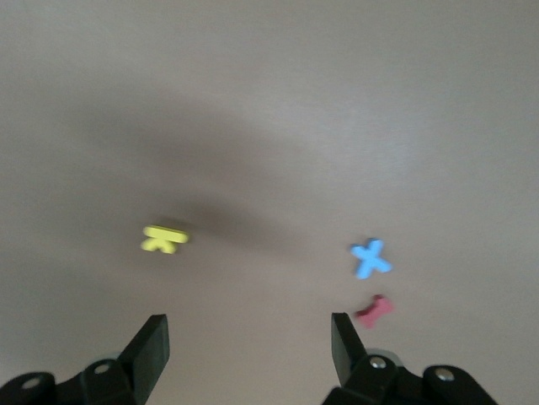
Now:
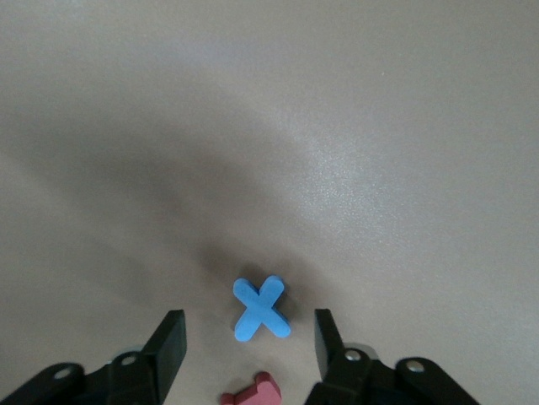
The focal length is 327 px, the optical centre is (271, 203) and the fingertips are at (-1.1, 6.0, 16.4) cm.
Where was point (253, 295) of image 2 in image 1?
[367, 252]
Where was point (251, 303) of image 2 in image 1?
[366, 256]
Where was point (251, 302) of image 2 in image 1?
[366, 256]
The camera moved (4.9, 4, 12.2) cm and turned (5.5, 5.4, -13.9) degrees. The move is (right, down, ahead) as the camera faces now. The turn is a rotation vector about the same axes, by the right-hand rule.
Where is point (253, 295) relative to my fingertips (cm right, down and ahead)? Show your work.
In image 1: (367, 252)
Lens distortion: small
With the camera's turn undone = (367, 252) rotated by (-5.5, -5.4, 13.9) degrees = (318, 301)
Disparity in x = 318 - 253 = 65 px
Pixels from centre = 318 - 271 = 47 px
Depth = (focal length * move right - pixels from centre * move ahead) / disparity = (327 * 4.9 - 47 * 12.2) / 65 = (1602.3 - 573.4) / 65 = 1028.9 / 65 = 15.8 cm
Right of the camera = (x - centre x) * depth / focal length = (253 - 271) * 15.8 / 327 = -0.9 cm
Down from the camera = (y - centre y) * depth / focal length = (295 - 203) * 15.8 / 327 = 4.4 cm
Offset = (right, down, depth) - fingertips = (-0.9, 4.4, 15.8) - (-1.1, 6.0, 16.4) = (0.2, -1.6, -0.6) cm
If I closed now, would that point be between the fingertips? maybe
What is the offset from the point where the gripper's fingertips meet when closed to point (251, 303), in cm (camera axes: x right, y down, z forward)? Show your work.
In image 1: (366, 256)
Lens distortion: small
With the camera's turn undone = (366, 256) rotated by (-5.5, -5.4, 13.9) degrees = (316, 305)
Disparity in x = 316 - 251 = 65 px
Pixels from centre = 316 - 271 = 45 px
Depth = (focal length * move right - pixels from centre * move ahead) / disparity = (327 * 4.9 - 45 * 12.2) / 65 = (1602.3 - 549) / 65 = 1053.3 / 65 = 16.2 cm
Right of the camera = (x - centre x) * depth / focal length = (251 - 271) * 16.2 / 327 = -1.0 cm
Down from the camera = (y - centre y) * depth / focal length = (303 - 203) * 16.2 / 327 = 5.0 cm
Offset = (right, down, depth) - fingertips = (-1.0, 5.0, 16.2) - (-1.1, 6.0, 16.4) = (0.1, -1.0, -0.2) cm
If I closed now, would that point be between the fingertips? maybe
